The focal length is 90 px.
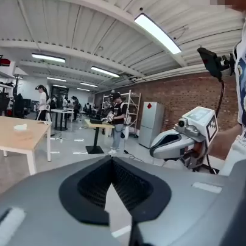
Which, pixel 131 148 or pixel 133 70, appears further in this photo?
pixel 133 70

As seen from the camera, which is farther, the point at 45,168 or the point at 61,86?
the point at 61,86

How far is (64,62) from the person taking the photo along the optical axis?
9.845 feet

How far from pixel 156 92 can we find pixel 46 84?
604.8cm

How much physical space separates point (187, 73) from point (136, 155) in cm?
282.5

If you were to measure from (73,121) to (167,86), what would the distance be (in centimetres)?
491.9

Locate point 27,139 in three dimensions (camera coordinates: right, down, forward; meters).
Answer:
(-0.837, 0.179, 0.559)

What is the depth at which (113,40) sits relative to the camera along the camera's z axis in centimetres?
180.3

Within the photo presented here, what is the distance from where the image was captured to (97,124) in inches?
77.37

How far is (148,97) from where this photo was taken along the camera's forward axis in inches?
144.09

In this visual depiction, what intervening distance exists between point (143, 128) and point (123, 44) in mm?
2579

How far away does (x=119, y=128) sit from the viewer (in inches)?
77.44

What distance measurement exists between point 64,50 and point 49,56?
54.5 cm

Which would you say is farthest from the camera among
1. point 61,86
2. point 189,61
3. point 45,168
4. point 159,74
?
point 61,86

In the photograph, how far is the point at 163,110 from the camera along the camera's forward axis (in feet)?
10.021

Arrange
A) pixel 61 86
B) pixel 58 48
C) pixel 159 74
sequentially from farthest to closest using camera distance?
pixel 61 86 > pixel 159 74 > pixel 58 48

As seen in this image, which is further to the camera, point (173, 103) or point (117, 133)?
point (173, 103)

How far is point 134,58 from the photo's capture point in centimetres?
261.3

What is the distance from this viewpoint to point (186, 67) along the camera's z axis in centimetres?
211.3

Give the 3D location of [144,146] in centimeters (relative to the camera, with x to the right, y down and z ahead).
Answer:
(72.6, 78.6, 306.7)

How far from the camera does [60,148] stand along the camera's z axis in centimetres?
182.3

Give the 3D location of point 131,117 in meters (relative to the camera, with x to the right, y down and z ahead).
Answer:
(0.417, -0.269, 4.323)

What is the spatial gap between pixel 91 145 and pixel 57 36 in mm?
3187
